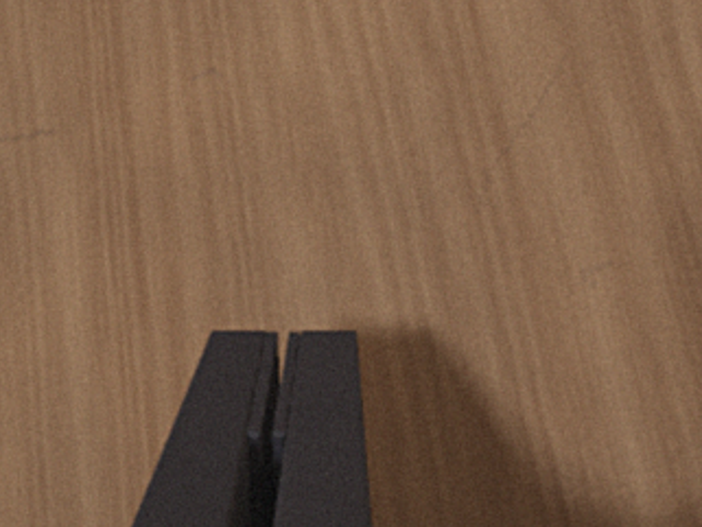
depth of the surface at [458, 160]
~13.7 centimetres
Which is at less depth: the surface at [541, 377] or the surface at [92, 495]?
The surface at [541, 377]
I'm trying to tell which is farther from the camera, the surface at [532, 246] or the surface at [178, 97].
The surface at [178, 97]
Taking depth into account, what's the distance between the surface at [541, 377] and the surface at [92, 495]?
~6.6 centimetres
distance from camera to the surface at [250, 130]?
~15.4 centimetres
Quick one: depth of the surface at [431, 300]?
~13.5 centimetres
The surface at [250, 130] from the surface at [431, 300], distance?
~3.8 centimetres
